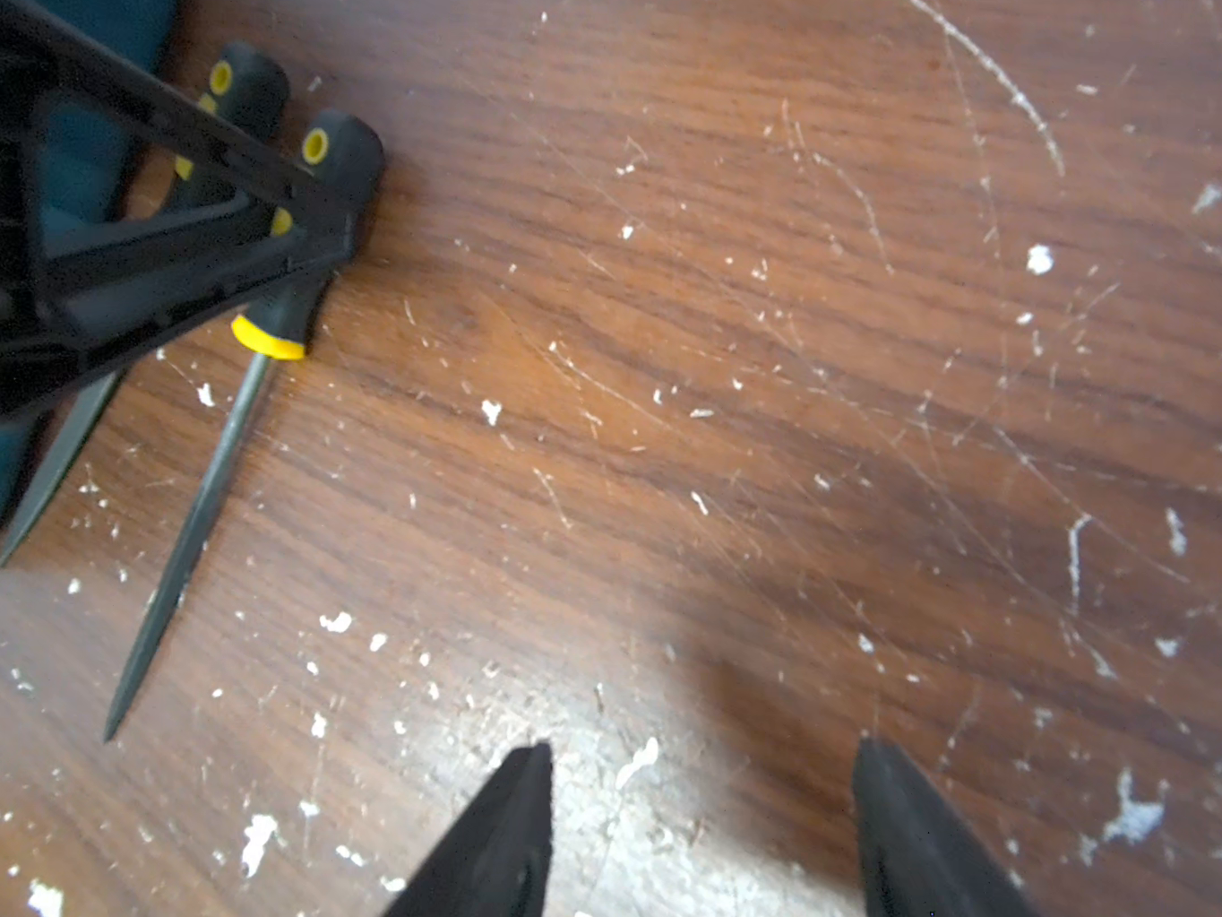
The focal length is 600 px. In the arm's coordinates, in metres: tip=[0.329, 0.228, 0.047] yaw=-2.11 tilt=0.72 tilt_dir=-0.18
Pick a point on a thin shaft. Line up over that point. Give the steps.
Thin shaft: at (211, 494)
Spot straight below the gripper: (741, 738)
Gap right in the image: about -0.155 m
Gap up in the image: about 0.051 m
Image right, in the arm's axes = (cos(yaw), sin(yaw)) = (cos(-2.11), sin(-2.11)) = (-0.513, -0.858)
Image up, in the arm's axes = (-sin(yaw), cos(yaw)) = (0.858, -0.513)
Move = gap right * image right + gap up * image up = -0.155 * (-0.513, -0.858) + 0.051 * (0.858, -0.513) = (0.123, 0.107) m
New position = tip + move = (0.329, 0.228) + (0.123, 0.107) = (0.452, 0.335) m
Distance to move = sqrt(0.123^2 + 0.107^2) = 0.163 m
Lined up to begin with (within 0.02 m)? 0.163 >= 0.02, so no
